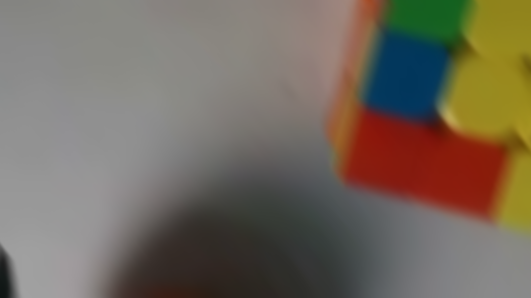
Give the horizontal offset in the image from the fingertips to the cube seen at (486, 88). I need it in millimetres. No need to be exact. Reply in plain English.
Roughly 54 millimetres to the right for the cube seen at (486, 88).

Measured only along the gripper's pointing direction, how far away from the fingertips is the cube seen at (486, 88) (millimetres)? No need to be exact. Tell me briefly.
Still 73 millimetres.

